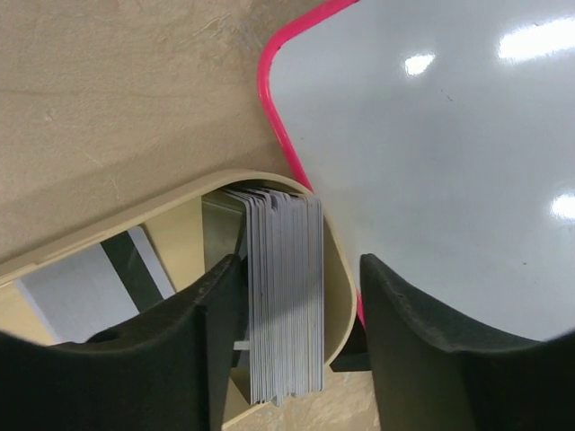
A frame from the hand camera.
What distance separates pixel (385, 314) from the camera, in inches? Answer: about 4.1 in
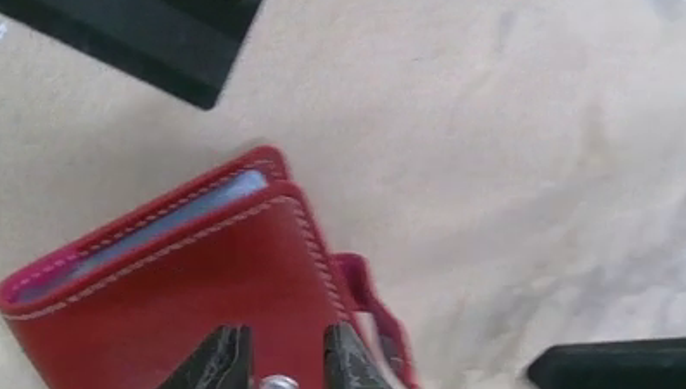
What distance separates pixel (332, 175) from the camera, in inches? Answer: about 8.5 in
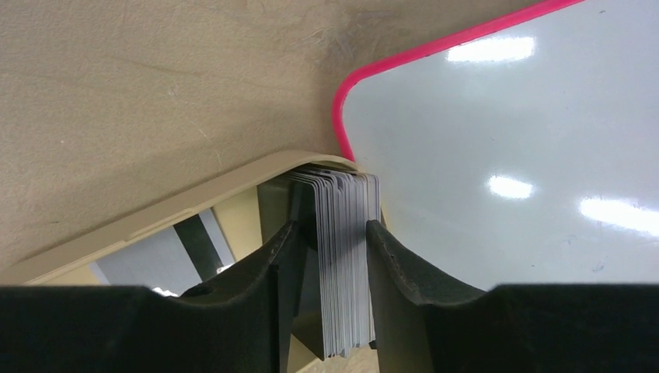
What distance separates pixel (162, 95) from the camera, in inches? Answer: about 6.1 in
